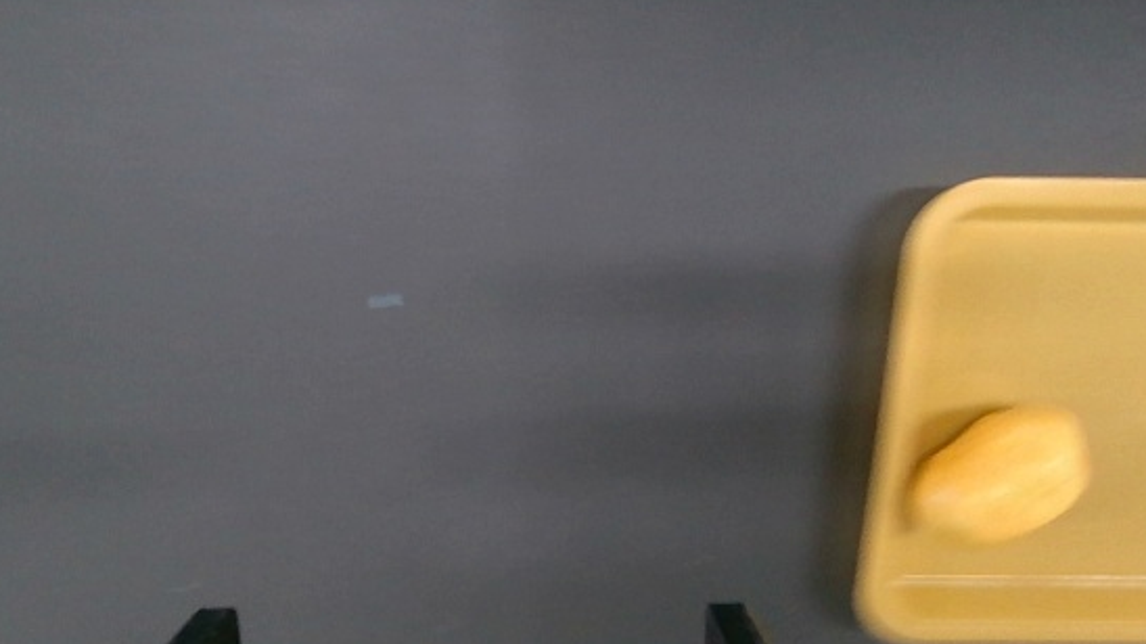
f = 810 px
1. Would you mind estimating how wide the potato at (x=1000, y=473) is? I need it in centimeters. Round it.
6
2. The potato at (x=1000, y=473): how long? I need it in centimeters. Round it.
10
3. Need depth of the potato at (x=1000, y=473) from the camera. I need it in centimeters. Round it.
42
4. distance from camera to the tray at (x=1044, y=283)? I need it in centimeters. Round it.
43
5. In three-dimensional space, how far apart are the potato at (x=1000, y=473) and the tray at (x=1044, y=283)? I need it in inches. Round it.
4
